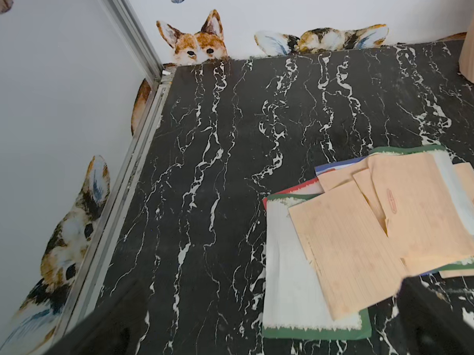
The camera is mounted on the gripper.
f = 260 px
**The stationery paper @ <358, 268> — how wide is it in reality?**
My estimate is 98 millimeters.

